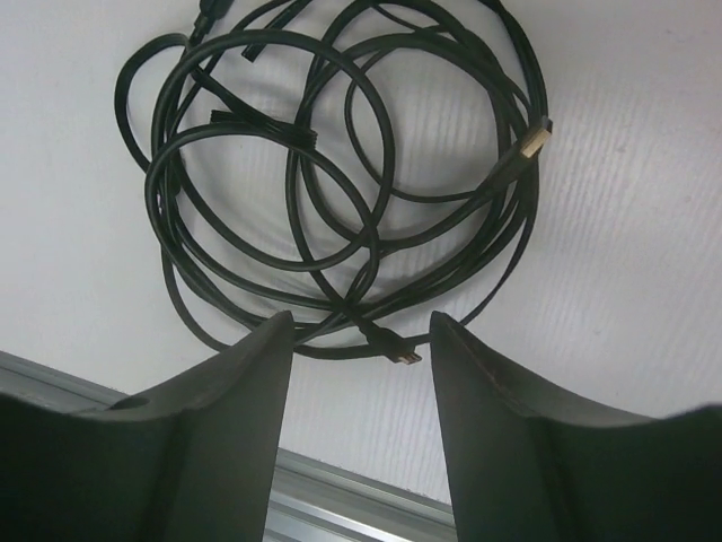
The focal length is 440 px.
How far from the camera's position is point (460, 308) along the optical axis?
23.5 centimetres

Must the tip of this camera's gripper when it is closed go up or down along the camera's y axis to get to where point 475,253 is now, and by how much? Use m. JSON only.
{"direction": "up", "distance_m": 0.025}

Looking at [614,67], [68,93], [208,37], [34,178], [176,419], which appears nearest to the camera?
[176,419]

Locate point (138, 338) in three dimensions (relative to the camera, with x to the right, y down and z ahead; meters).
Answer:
(-0.158, 0.048, 0.302)

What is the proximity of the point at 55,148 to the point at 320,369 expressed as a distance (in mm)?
217

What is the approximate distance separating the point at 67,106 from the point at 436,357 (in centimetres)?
26.8

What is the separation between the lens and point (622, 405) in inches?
9.00

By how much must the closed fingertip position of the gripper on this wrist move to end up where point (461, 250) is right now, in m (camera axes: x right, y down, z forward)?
(0.048, -0.027, 0.066)

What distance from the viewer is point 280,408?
0.432ft

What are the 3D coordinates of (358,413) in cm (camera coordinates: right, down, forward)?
(-0.5, 9.0, 27.3)

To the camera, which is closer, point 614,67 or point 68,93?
point 614,67

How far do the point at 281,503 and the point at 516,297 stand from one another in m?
0.22

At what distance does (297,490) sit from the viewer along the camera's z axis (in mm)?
307

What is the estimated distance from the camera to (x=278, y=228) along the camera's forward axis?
25.0cm

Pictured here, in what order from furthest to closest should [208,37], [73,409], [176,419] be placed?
[73,409], [208,37], [176,419]

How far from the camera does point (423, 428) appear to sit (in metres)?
0.26

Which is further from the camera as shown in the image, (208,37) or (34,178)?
(34,178)

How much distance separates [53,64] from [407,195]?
22.5 cm

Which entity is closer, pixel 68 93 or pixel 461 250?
pixel 461 250

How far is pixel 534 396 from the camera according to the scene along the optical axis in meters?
0.08

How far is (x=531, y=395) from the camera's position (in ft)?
0.26

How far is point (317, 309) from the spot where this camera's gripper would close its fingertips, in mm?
110

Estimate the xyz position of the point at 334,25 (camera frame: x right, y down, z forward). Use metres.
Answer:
(-0.015, -0.113, 0.203)

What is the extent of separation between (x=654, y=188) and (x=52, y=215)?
352 mm

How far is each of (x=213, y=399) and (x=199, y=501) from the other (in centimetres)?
1.7

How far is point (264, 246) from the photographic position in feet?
0.84

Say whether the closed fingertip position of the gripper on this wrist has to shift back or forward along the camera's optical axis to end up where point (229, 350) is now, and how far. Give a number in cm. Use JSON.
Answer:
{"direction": "back", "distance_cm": 4.2}
